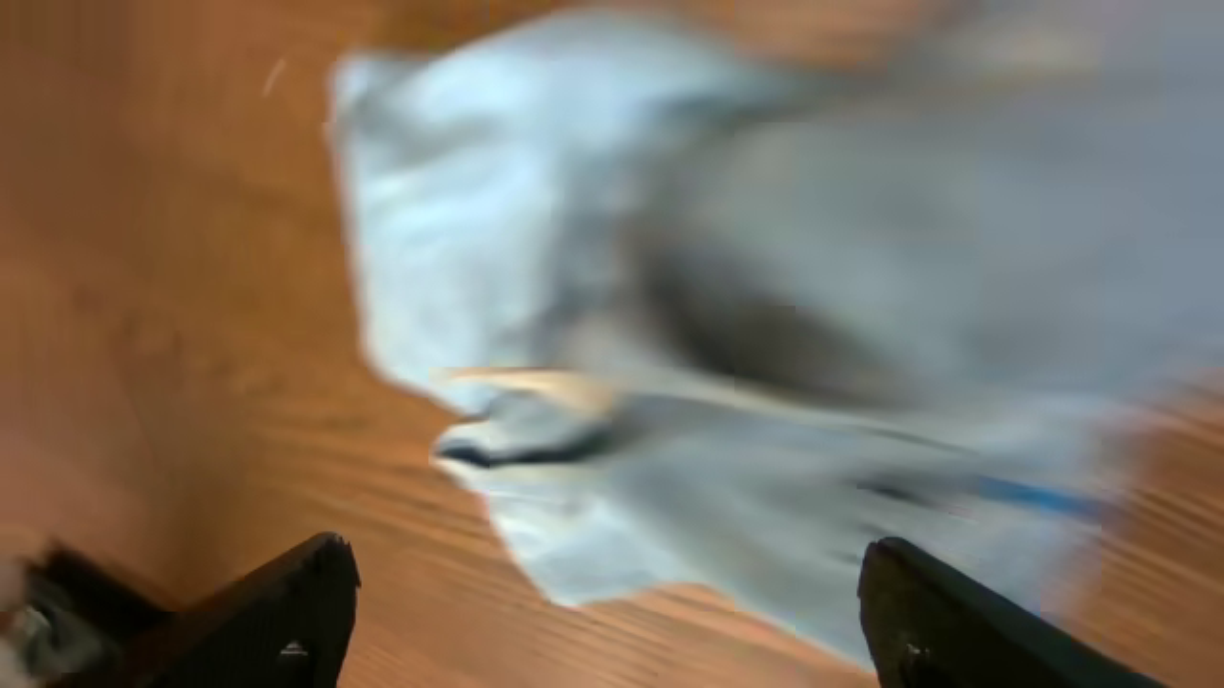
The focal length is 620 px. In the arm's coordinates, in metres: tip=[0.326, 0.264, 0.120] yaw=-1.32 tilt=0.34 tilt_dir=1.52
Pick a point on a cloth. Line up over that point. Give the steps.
Cloth: pixel (809, 295)
Spot straight below the gripper: (730, 330)
Offset right in the picture ≈ 0.024 m
Offset up in the picture ≈ 0.014 m
Picture right, in the arm's axes = (cos(yaw), sin(yaw)) = (cos(-1.32), sin(-1.32)) = (0.248, -0.969)
Picture up, in the arm's axes = (-sin(yaw), cos(yaw)) = (0.969, 0.248)
Move = offset right × picture right + offset up × picture up = 0.024 × (0.248, -0.969) + 0.014 × (0.969, 0.248) = (0.020, -0.020) m
Goal = tip + move = (0.326, 0.264) + (0.020, -0.020) = (0.346, 0.244) m
Distance to move = √(0.020² + (-0.020)²) = 0.028 m
Lined up to begin with (within 0.02 m)? 0.028 ≥ 0.02, so no
